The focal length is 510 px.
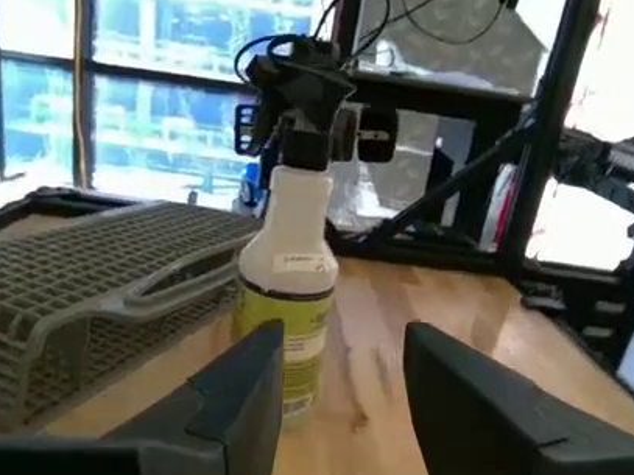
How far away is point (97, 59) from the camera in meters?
3.132

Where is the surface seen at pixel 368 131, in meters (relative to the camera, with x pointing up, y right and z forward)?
(0.124, 0.060, 0.600)

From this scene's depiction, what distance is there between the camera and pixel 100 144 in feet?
10.867

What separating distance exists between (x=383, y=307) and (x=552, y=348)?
0.198m

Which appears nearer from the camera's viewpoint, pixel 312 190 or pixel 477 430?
pixel 477 430

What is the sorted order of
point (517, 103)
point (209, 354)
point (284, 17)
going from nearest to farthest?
point (209, 354)
point (517, 103)
point (284, 17)

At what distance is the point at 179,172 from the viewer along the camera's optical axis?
3.410 metres

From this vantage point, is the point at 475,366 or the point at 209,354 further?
the point at 209,354

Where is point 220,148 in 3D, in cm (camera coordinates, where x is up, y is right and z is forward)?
(58.9, -64.8, 337.3)

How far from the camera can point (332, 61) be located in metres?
0.583

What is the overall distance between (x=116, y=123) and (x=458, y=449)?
3.560 meters

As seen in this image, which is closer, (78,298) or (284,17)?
(78,298)

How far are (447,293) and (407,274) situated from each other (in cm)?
7.1

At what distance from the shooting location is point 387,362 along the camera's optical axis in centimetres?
49.5

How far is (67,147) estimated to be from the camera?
326.9 centimetres

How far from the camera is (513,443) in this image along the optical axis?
61 millimetres

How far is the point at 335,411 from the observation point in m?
0.408

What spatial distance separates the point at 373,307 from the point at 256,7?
2895 millimetres

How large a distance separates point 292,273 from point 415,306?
1.163 ft

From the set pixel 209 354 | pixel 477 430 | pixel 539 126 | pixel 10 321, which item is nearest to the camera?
pixel 477 430

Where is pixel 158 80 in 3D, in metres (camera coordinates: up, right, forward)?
(0.998, -1.014, 3.210)

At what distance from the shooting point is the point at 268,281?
0.325 metres

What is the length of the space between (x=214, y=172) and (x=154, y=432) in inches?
136.48
